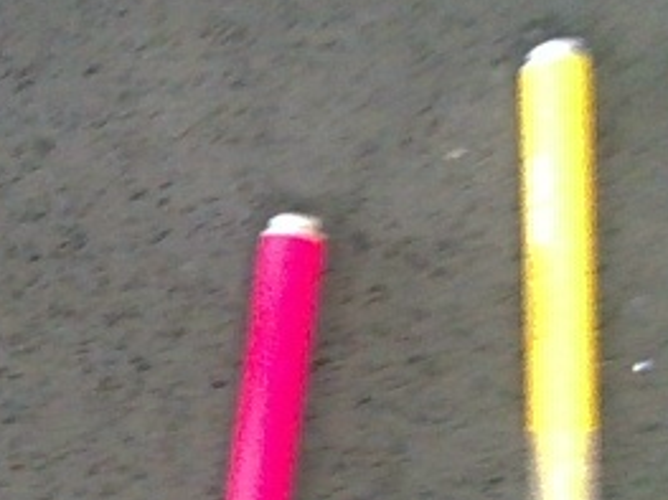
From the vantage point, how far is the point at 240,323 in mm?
263

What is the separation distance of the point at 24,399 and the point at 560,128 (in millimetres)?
152

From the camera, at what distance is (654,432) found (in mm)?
267

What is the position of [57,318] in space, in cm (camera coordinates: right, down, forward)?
(-7.3, 1.8, 26.0)

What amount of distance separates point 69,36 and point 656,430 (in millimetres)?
183

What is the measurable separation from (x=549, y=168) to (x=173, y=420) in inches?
4.44

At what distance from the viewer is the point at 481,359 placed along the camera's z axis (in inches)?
10.49

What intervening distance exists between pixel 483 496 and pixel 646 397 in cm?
4.8

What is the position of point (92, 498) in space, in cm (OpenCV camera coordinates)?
(-6.3, 6.5, 25.5)

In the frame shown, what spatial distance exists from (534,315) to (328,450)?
6.1 cm

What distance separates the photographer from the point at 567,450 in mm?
256

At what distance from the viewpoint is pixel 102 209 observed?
0.868 ft

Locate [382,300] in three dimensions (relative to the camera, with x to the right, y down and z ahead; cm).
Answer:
(1.2, 1.3, 26.7)

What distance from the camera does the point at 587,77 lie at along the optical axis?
10.91 inches

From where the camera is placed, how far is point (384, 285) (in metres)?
0.268

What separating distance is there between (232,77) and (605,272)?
0.108 meters

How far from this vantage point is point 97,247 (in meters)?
0.263

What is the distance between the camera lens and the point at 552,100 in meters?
0.264
